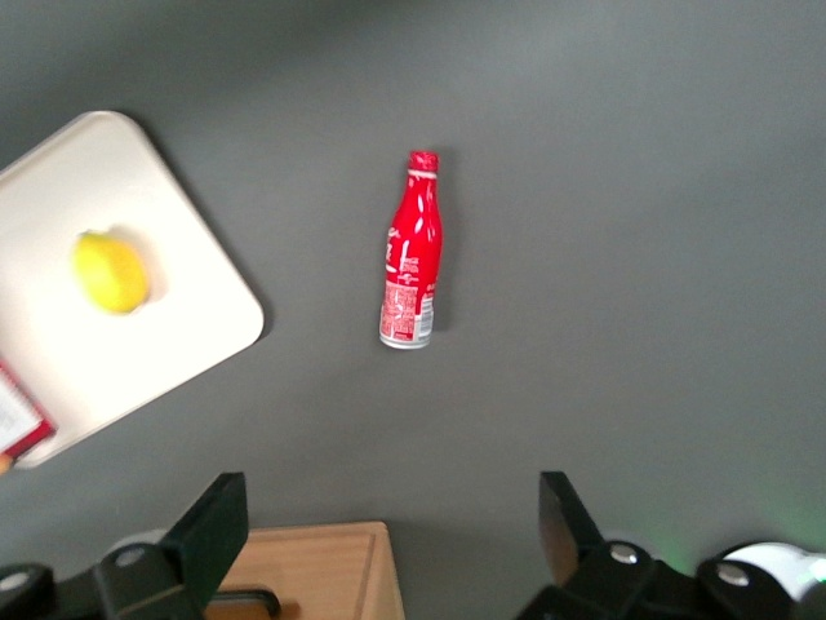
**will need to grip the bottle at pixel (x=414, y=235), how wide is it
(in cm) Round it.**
5 cm

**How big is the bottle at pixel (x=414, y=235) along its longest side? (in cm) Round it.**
18 cm

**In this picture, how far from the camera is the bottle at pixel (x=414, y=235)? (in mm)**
439 mm

